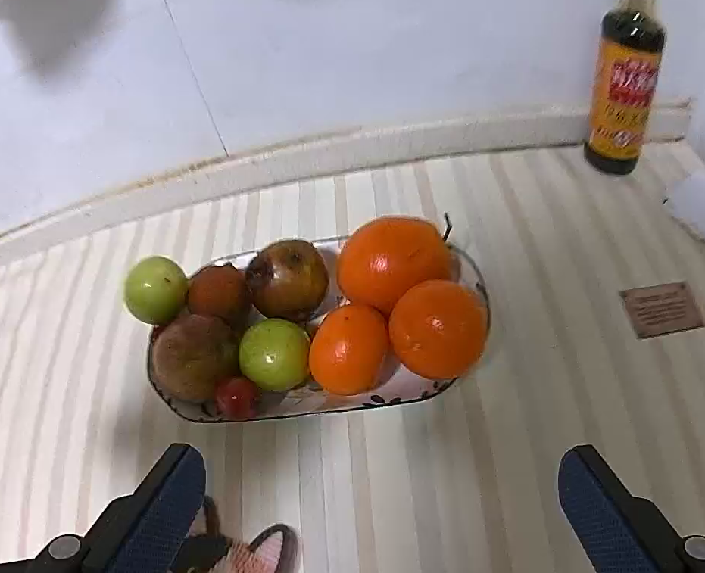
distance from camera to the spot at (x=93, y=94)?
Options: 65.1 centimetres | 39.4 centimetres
39.4 centimetres
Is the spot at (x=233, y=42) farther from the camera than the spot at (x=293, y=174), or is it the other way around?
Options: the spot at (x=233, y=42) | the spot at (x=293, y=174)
the spot at (x=293, y=174)
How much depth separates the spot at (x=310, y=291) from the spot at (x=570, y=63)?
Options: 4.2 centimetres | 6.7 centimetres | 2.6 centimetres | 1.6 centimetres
6.7 centimetres
